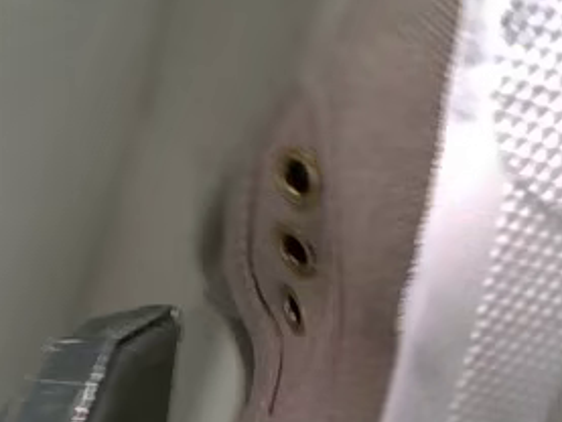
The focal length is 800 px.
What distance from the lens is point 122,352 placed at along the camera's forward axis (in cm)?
8.1

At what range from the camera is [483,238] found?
0.256 ft

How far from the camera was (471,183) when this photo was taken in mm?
78

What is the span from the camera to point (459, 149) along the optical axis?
79mm

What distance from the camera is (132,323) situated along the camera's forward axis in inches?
3.64

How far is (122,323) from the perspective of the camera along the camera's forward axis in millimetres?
92

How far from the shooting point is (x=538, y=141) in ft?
0.250

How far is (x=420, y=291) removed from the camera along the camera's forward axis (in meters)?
0.085

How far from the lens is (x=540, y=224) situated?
0.253 ft
